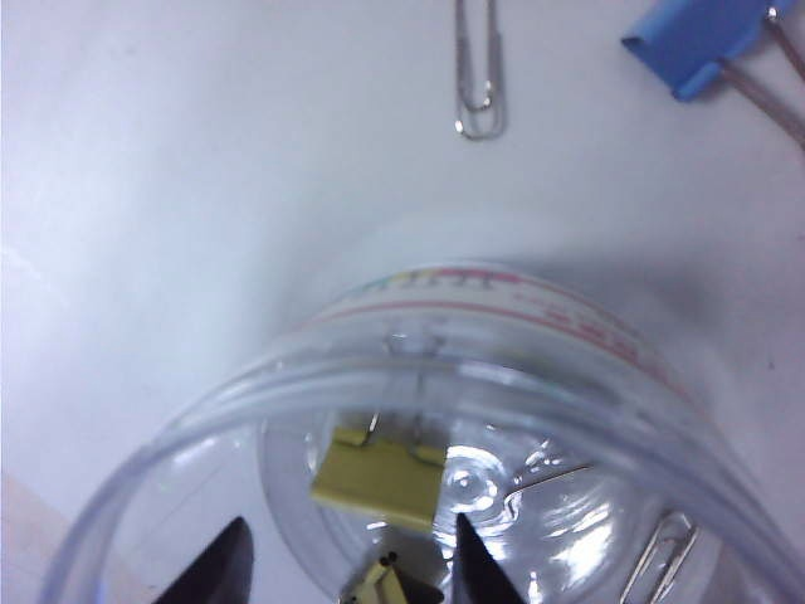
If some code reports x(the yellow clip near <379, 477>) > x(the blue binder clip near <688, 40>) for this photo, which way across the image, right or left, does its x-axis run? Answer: Left
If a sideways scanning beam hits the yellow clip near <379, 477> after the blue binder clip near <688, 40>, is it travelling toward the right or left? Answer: Left
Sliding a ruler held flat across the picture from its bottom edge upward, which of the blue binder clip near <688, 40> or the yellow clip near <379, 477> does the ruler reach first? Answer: The yellow clip
